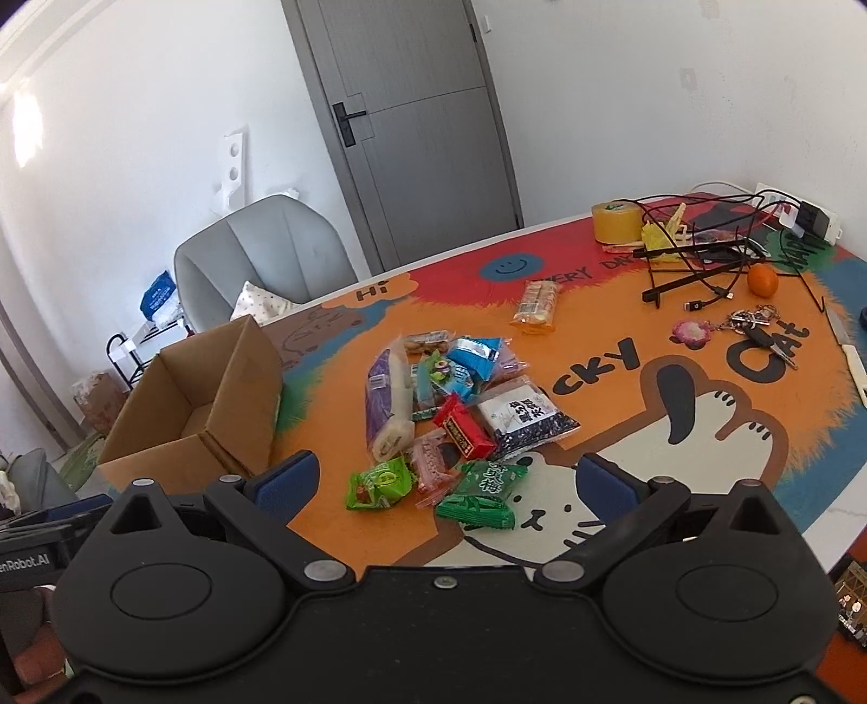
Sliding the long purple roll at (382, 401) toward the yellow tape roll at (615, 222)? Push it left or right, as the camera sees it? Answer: Right.
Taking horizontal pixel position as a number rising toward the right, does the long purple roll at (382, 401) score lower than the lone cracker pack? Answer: Yes.
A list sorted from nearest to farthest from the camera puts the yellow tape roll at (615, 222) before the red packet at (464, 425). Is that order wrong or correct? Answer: Wrong.
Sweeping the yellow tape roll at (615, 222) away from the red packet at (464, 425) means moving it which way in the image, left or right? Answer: Right.
